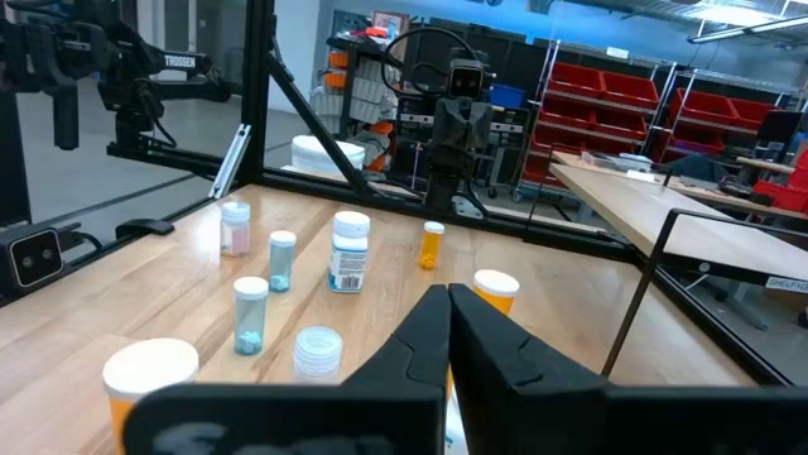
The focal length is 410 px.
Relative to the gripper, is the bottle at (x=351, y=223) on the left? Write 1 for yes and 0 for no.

1

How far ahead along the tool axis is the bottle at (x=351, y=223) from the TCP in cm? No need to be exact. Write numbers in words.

Thirty-two centimetres

